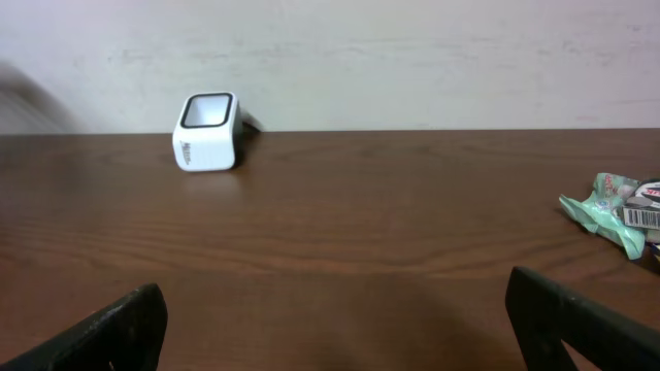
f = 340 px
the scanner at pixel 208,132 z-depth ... 48.2 cm.
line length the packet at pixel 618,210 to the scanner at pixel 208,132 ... 49.5 cm.
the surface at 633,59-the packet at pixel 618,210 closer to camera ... The packet at pixel 618,210.
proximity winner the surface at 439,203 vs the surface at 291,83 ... The surface at 439,203.
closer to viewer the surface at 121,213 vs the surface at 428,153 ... The surface at 121,213.
